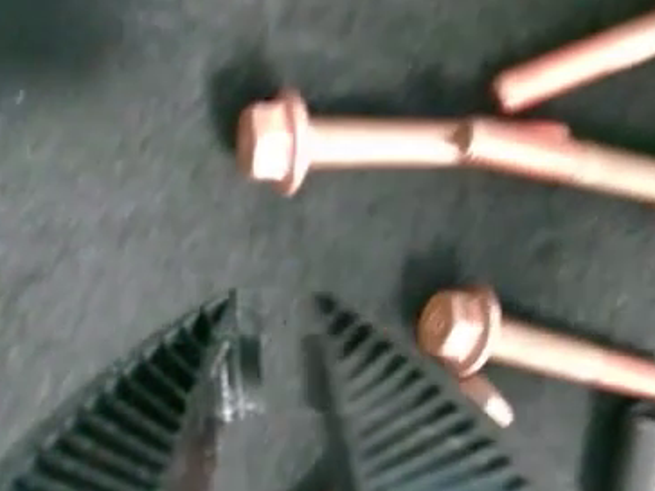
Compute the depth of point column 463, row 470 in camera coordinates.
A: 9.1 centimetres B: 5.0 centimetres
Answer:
A
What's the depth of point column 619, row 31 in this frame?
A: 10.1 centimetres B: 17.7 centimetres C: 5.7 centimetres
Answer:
B
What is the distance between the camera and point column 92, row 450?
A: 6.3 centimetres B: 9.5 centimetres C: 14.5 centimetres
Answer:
B
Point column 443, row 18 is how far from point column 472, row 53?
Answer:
1.0 centimetres
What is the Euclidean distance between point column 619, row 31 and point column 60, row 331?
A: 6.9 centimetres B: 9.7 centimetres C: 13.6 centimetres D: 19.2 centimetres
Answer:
C
